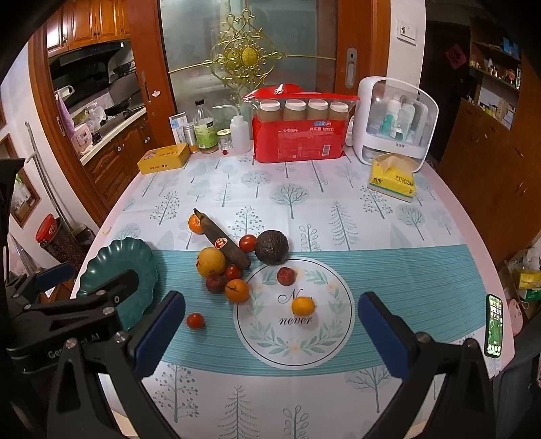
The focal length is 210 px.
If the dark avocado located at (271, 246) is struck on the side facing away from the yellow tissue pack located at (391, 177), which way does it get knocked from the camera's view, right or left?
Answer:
right
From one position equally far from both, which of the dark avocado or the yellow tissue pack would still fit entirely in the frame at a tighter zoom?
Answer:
the dark avocado
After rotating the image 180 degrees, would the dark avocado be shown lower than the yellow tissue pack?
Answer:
no
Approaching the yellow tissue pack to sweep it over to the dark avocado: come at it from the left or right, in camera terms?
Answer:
right
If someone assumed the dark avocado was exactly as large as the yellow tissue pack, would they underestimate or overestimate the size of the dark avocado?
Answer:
overestimate
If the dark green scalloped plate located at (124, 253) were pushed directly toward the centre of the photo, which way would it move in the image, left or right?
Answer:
right
